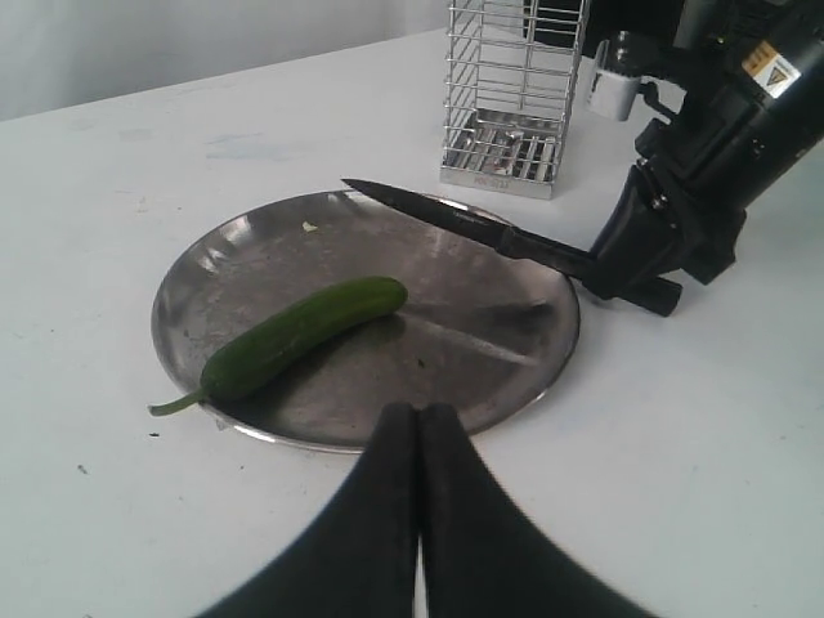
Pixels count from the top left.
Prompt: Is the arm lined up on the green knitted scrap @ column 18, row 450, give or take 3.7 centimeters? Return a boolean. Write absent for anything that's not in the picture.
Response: absent

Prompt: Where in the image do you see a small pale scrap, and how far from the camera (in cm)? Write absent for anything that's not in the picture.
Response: column 309, row 227, 45.8 centimeters

